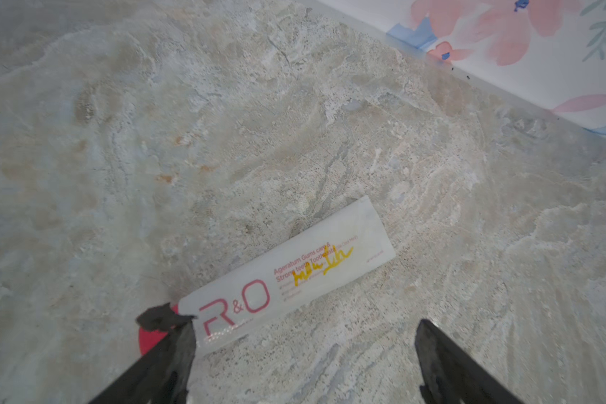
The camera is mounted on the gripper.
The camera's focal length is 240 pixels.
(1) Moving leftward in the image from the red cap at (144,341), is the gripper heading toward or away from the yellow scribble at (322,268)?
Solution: away from
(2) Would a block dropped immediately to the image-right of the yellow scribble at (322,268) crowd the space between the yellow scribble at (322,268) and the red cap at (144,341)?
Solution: no
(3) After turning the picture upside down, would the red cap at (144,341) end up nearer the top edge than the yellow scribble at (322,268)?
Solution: yes
